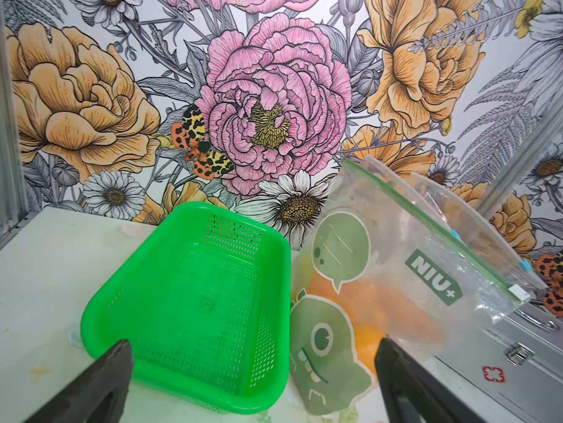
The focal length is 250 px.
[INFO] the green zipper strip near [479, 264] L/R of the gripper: Right.
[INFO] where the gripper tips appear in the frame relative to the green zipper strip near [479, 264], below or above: Below.
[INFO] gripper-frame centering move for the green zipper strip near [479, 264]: Right by 24.9 centimeters / down by 8.5 centimeters.
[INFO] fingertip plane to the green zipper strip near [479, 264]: 16.1 centimeters.
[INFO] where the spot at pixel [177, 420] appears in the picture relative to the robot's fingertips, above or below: Below.
